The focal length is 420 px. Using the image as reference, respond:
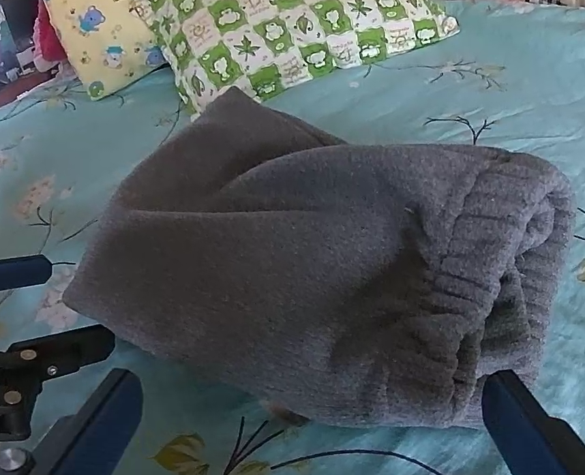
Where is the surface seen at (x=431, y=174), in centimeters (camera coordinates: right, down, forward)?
(4.9, -2.3, 14.3)

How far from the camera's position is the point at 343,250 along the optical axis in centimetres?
15.3

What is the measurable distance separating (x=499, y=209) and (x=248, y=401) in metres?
0.135

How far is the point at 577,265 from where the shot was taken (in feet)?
0.604

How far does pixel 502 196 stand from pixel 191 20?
410 millimetres

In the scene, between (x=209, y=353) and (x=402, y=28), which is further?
(x=402, y=28)

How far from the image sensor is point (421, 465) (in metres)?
0.142

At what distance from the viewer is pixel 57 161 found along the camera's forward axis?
42.4 centimetres

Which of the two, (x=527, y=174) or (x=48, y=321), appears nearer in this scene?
(x=527, y=174)

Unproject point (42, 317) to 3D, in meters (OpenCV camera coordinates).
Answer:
(-0.186, 0.057, 0.269)

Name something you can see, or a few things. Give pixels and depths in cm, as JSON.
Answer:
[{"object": "pants", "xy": [329, 273], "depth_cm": 15.2}]

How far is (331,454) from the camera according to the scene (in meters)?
0.155

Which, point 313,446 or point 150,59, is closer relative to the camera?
point 313,446

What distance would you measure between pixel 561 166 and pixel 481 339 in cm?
18.5

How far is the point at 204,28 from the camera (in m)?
0.412

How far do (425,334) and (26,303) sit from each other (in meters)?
0.301

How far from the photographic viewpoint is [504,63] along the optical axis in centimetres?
36.0

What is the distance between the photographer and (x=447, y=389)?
11.3cm
